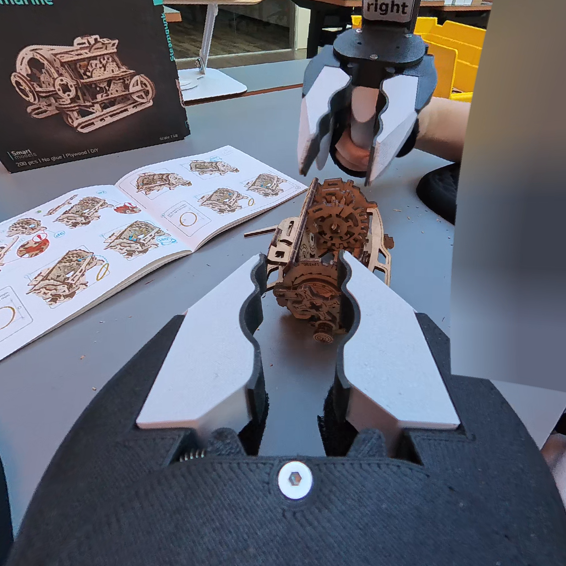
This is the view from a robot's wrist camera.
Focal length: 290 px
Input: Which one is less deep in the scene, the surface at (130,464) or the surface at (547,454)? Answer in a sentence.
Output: The surface at (130,464) is nearer.
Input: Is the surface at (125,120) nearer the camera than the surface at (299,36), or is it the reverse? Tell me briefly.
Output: Closer: the surface at (125,120)
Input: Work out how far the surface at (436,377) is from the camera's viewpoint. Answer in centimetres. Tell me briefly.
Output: Looks like 7.0 cm.
